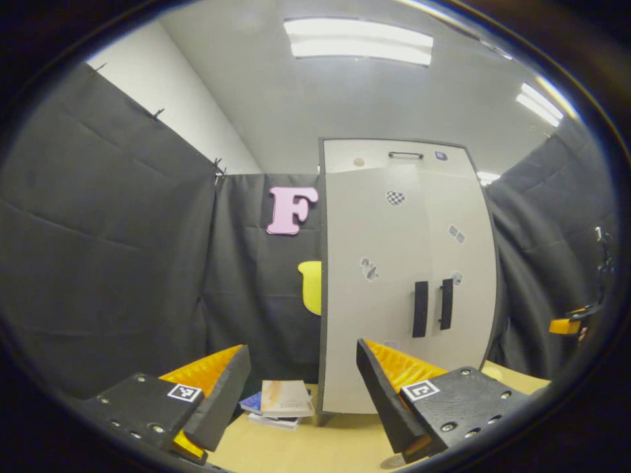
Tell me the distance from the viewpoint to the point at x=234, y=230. 101.3 centimetres
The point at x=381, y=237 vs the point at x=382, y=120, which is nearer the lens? The point at x=381, y=237
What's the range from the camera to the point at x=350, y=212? 47.6 centimetres
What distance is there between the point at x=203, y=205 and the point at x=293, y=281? 64.7 centimetres
